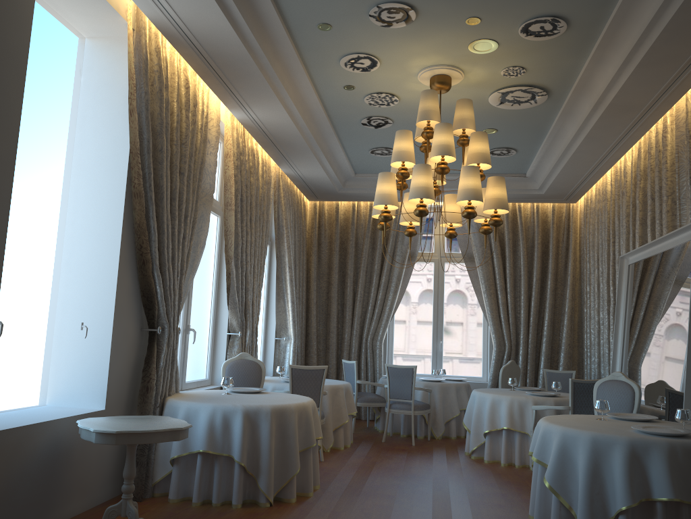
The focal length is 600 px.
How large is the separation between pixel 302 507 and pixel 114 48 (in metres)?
4.38

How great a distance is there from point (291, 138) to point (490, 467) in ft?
15.9

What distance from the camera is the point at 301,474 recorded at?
549cm

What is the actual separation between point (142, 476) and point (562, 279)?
8.27 metres

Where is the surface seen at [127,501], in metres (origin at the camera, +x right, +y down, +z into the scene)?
(-1.55, 1.72, 4.26)

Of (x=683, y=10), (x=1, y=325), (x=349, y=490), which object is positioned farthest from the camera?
(x=349, y=490)

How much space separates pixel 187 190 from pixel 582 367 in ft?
25.4

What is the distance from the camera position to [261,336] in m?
10.1

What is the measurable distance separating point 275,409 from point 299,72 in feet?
11.7

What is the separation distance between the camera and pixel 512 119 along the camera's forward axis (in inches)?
303

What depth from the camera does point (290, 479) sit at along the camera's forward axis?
5.22m

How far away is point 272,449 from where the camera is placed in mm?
5151

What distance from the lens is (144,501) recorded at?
5.05 metres

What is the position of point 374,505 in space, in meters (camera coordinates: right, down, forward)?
(0.26, 2.15, 5.24)

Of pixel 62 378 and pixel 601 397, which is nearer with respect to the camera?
pixel 62 378

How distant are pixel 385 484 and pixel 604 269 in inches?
208

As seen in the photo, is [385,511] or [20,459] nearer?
[20,459]

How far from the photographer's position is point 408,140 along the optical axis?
6106 millimetres

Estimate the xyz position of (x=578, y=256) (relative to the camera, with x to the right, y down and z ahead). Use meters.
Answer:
(4.26, -0.06, 10.93)

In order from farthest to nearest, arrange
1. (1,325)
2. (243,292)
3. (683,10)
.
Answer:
1. (243,292)
2. (683,10)
3. (1,325)

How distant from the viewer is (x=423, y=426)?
9.10 m

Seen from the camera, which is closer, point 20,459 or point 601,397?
point 20,459

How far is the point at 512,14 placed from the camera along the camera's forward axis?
17.3 feet
